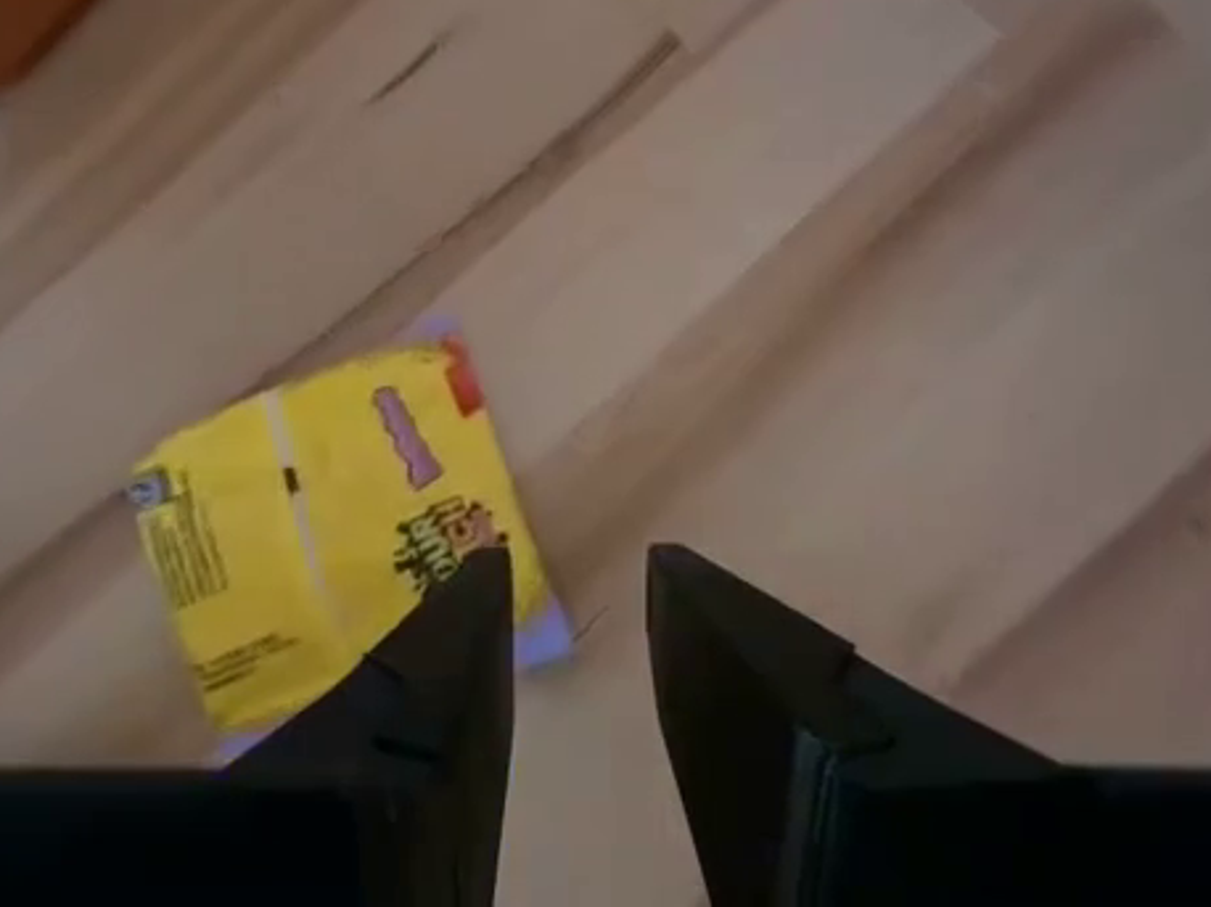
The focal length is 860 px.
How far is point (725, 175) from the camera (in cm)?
19.5
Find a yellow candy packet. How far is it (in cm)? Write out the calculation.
Location: (321, 498)
Edges: (168, 596), (507, 468)
Size in pixels = √((507 − 168)² + (596 − 468)²) = 362 px
Real size ≈ 8.2 cm
Depth = focal length × real size / size in pixels = 860 × 8.2 / 362 = 19.5 cm
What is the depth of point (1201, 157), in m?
0.184
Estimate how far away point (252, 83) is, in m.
0.210
